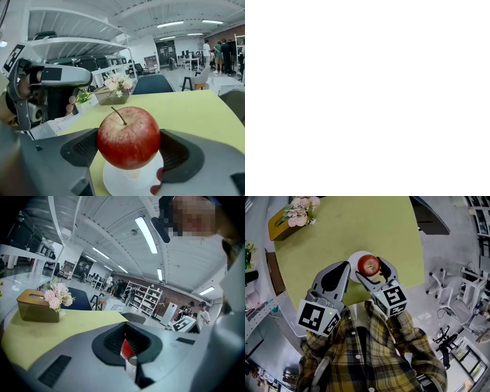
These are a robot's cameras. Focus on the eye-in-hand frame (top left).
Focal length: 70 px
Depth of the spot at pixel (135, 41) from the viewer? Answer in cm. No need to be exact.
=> 424
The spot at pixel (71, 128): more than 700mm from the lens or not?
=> no
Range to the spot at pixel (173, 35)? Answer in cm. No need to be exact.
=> 336
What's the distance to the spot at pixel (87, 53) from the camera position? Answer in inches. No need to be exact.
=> 47
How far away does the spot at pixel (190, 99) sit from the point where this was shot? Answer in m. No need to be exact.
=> 0.28
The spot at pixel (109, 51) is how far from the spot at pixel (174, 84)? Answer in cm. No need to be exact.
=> 245
